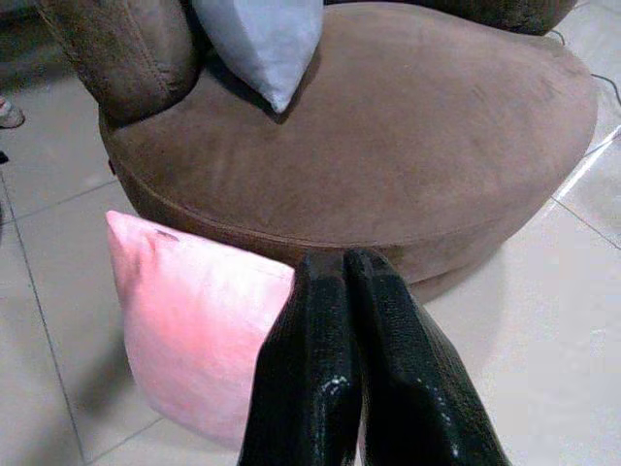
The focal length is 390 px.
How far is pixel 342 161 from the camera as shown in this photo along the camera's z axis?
0.457m

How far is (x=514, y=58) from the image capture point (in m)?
0.607

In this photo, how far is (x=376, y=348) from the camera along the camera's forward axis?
63mm

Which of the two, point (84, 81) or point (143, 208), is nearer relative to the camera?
point (84, 81)

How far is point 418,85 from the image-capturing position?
0.533 metres

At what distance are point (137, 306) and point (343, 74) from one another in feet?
1.301

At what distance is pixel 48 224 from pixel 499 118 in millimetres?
901

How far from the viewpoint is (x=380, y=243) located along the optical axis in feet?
1.481

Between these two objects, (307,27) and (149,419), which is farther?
(149,419)

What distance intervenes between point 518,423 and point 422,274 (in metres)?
0.342

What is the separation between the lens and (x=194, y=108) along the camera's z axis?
1.696 feet

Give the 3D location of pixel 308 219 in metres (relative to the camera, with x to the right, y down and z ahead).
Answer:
(-0.003, -0.010, 0.440)

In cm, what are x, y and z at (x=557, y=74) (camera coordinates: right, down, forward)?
(37.9, -23.9, 60.5)

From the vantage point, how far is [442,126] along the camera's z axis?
0.495 meters

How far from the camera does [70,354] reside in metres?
0.698

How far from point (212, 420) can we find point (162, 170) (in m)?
0.313

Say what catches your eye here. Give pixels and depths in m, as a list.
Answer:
- pink pillow (185, 321): 0.420 m

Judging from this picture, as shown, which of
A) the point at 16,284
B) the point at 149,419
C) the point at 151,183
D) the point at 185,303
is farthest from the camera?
the point at 16,284
